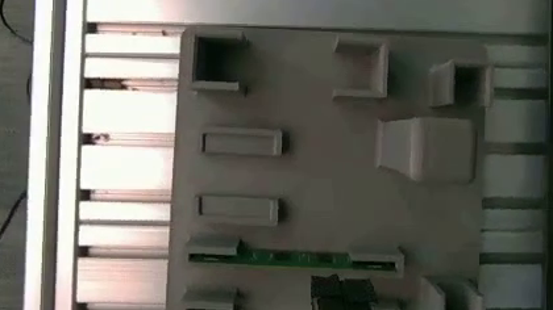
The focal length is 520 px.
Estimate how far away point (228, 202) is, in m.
0.35
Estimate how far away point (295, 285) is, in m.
0.36
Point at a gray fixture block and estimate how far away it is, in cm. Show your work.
Position in the image: (425, 147)
Edge pixels: (424, 182), (426, 117)
Apparent size = sqrt((426 - 424)^2 + (182 - 117)^2) = 65 px
Real size ≈ 2.8 cm
Distance = focal length * real size / apparent size = 520 * 2.8 / 65 = 22.4 cm
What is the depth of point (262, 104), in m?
0.36
